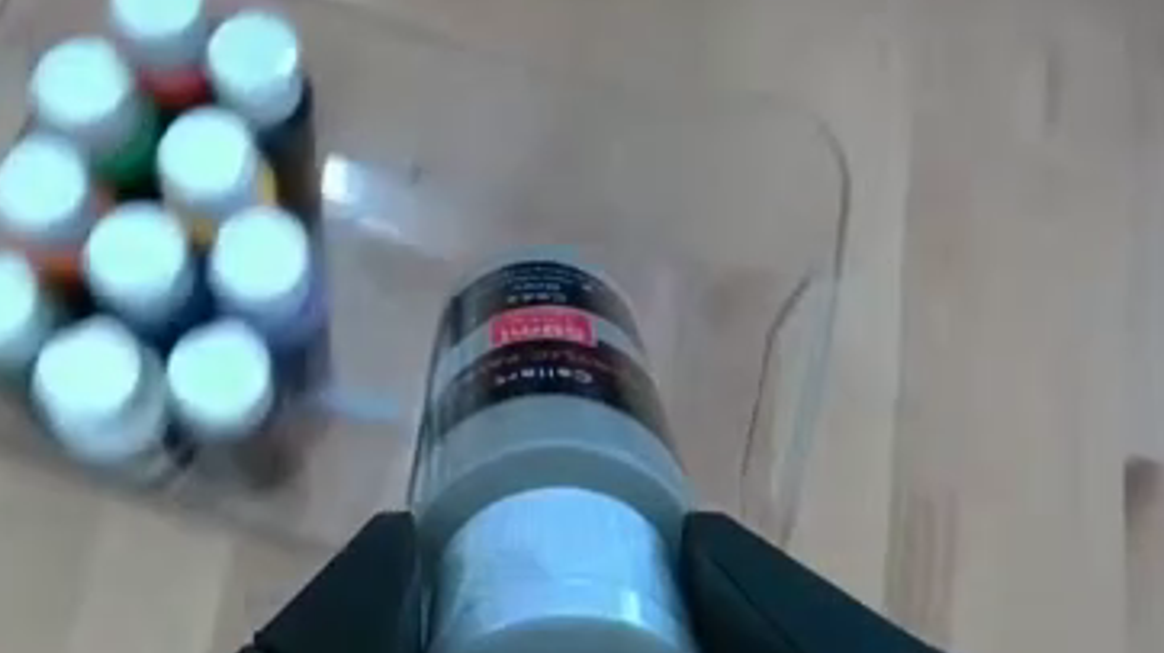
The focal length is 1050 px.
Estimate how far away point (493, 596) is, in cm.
9.1
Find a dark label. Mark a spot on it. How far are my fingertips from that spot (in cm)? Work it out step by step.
Where the fingertips would meet: at (555, 553), depth ~ 11.0 cm
Dark label: at (548, 365), depth ~ 12.5 cm
Ahead = object depth - fingertip depth = 12.5 - 11.0 = 1.5 cm
Right of the fingertips ~ 0.1 cm
Down from the fingertips ~ -2.0 cm
Total distance = sqrt(ahead**2 + right**2 + down**2) = sqrt(1.5**2 + 0.1**2 + (-2.0)**2) = 2.5 cm
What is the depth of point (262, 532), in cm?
36.7
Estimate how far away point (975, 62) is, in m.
0.456
